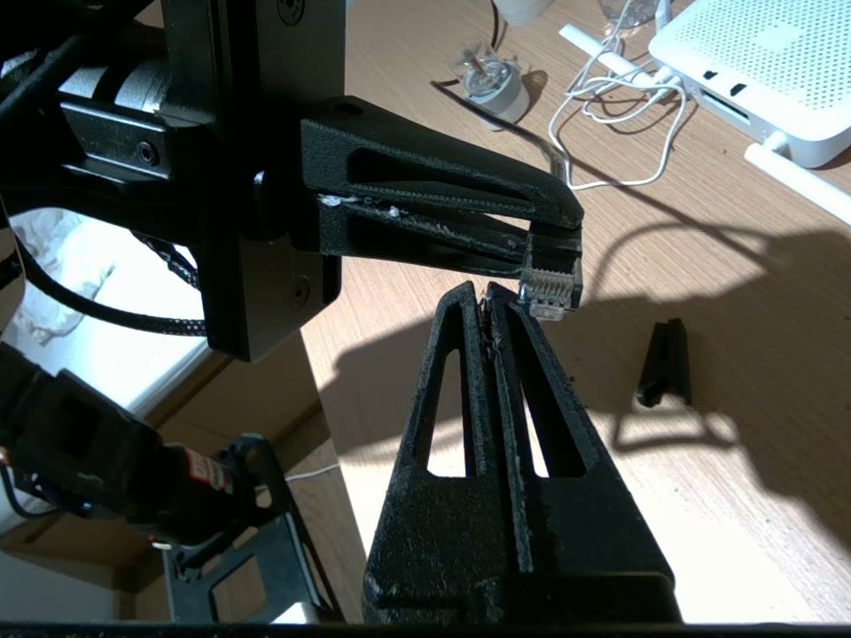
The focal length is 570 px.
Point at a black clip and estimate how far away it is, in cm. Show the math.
Location: (665, 361)
Opposite edges: (658, 323), (663, 396)
Span in pixels = √((663 - 658)² + (396 - 323)²) = 73 px
True span ≈ 4.9 cm
Distance from the camera = focal length × true span / span in pixels = 570 × 4.9 / 73 = 38.3 cm
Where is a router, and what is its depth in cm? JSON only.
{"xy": [812, 81], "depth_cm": 35.3}
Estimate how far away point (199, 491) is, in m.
0.54
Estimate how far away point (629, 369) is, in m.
0.38
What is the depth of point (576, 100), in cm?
52.6
